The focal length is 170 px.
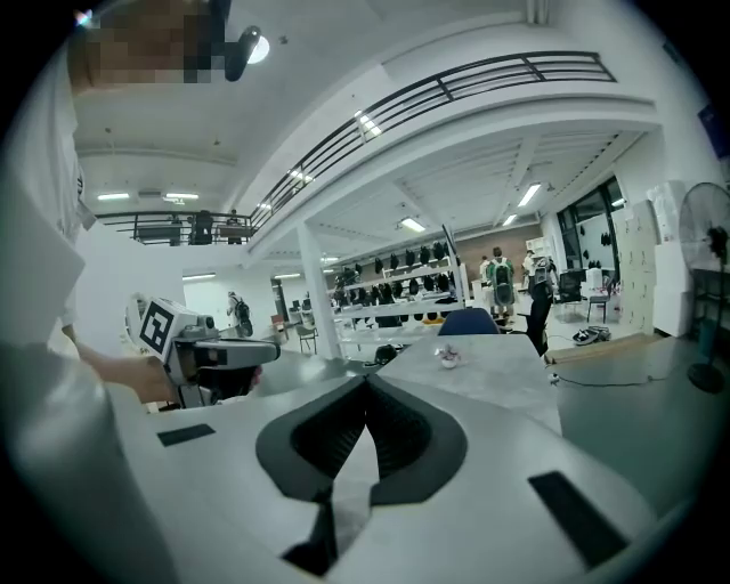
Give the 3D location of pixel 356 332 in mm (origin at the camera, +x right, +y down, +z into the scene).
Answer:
(-186, 770, 3134)

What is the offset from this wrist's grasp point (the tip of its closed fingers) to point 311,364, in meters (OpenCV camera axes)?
(-0.950, 1.239, 2.713)

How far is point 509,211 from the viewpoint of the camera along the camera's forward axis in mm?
3724

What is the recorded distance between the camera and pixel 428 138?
1.399 meters

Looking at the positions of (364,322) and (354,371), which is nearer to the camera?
(354,371)

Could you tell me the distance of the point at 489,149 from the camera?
1.660m

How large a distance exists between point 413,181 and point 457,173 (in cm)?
75.3

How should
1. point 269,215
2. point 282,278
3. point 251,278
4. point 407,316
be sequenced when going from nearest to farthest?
point 407,316
point 269,215
point 251,278
point 282,278

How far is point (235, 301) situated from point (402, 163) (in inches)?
187.87

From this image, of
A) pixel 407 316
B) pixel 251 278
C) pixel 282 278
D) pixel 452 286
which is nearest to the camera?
pixel 452 286

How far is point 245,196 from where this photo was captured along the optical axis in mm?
3782

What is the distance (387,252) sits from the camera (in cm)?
263.5

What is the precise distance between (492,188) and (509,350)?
11.999ft

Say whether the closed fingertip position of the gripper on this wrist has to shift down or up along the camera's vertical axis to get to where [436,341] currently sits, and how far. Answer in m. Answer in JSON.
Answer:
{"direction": "down", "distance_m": 0.255}

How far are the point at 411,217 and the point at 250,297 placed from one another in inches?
183.14

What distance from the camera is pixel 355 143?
209.4 cm

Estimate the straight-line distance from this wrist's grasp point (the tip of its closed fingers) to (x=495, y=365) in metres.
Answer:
0.738

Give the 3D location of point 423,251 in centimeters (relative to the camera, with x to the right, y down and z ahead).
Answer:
(82.2, -56.8, 237.5)

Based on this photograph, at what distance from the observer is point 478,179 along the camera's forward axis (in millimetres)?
2427

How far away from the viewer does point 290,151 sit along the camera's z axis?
300.6cm

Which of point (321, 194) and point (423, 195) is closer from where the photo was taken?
point (321, 194)

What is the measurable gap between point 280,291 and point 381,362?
3953 millimetres

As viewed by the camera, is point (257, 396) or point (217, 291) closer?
point (257, 396)

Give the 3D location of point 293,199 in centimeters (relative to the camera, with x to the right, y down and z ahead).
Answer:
(-123.0, -155.7, 258.8)

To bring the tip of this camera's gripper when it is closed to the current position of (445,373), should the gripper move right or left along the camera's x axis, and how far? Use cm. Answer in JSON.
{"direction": "right", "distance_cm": 32.8}

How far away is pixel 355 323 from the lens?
3.263 meters

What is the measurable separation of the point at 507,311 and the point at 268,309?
20.239ft
